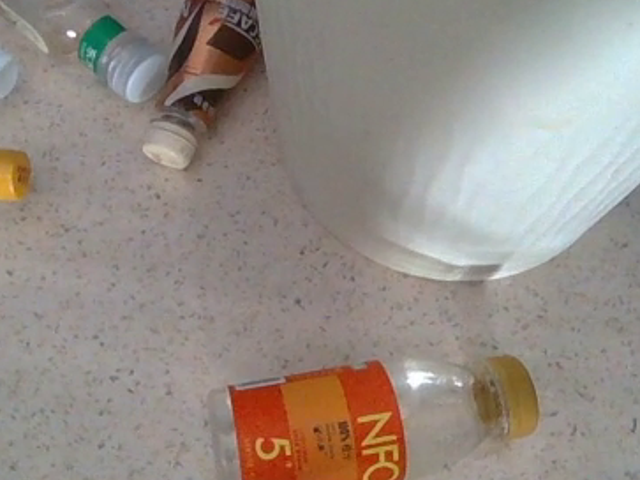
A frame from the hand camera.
how far is the orange NFC-labelled bottle @ (x=318, y=436) away from the gripper tips
approx. 23.1 cm

